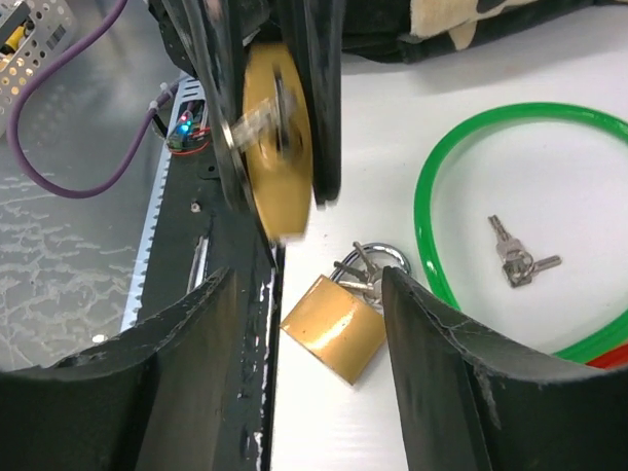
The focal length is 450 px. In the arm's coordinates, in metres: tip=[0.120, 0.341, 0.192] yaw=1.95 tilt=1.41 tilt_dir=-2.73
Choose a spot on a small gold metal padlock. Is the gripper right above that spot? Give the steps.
Small gold metal padlock: at (333, 324)
Where the gripper would land: (309, 275)
Gap right in the image ~ -0.017 m, ignoring height (the point only appears right of the landing spot because of the viewpoint)
Gap up in the image ~ 0.034 m, ignoring height (the point only appears below the landing spot because of the viewpoint)
Image right, in the arm's axes = (cos(yaw), sin(yaw)) = (cos(1.95), sin(1.95)) = (-0.370, 0.929)
Image up, in the arm's axes = (-sin(yaw), cos(yaw)) = (-0.929, -0.370)
Move = gap right * image right + gap up * image up = -0.017 * (-0.370, 0.929) + 0.034 * (-0.929, -0.370) = (-0.025, -0.028) m
Goal = tip + move = (0.120, 0.341) + (-0.025, -0.028) = (0.095, 0.313) m
Length of the move = sqrt((-0.025)**2 + (-0.028)**2) = 0.038 m
Lined up (within 0.02 m)? 0.038 >= 0.02, so no
